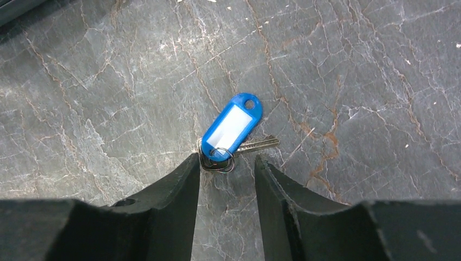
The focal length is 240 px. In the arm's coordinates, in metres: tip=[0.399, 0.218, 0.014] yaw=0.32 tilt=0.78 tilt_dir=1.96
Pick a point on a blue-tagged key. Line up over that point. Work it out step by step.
Blue-tagged key: pixel (237, 119)
Where the gripper would land: (227, 157)
Error right in the picture ≈ 0.007 m
Error up in the picture ≈ 0.024 m
Picture right, in the arm's axes = (cos(yaw), sin(yaw)) = (cos(0.32), sin(0.32)) = (0.949, 0.315)
Picture up, in the arm's axes = (-sin(yaw), cos(yaw)) = (-0.315, 0.949)
Move = error right × picture right + error up × picture up = 0.007 × (0.949, 0.315) + 0.024 × (-0.315, 0.949) = (-0.001, 0.025) m
Target = tip + move = (0.399, 0.218) + (-0.001, 0.025) = (0.398, 0.243) m
Distance to move = √((-0.001)² + 0.025²) = 0.025 m
Lined up before moving (within 0.02 m)? 0.025 ≥ 0.02, so no
